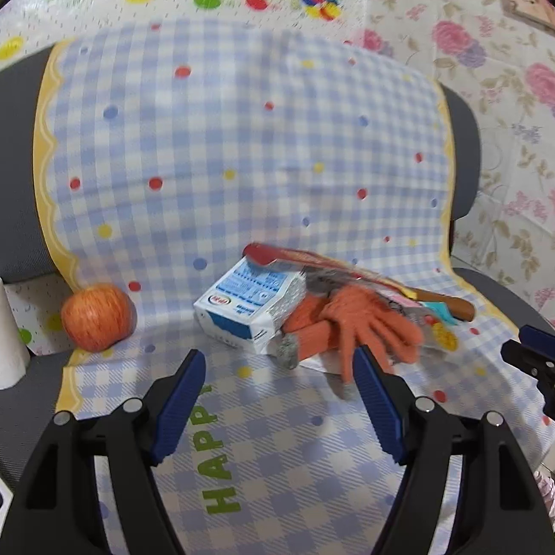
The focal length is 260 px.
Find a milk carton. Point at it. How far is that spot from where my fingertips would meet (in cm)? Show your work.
Where the fingertips would meet: at (277, 356), depth ≈ 13.1 cm
Milk carton: at (249, 307), depth ≈ 22.6 cm
Forward = object depth - fingertip depth = 22.6 - 13.1 = 9.5 cm
Right of the fingertips ≈ -2.4 cm
Down from the fingertips ≈ -1.8 cm
Total distance = sqrt(forward^2 + right^2 + down^2) = sqrt(9.5^2 + (-2.4)^2 + (-1.8)^2) = 10.0 cm
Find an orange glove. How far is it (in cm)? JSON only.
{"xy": [355, 329], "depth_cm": 20.8}
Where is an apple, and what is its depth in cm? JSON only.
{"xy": [97, 315], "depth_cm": 20.8}
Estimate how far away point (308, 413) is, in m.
0.182
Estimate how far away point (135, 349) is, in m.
0.238
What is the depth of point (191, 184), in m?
0.223
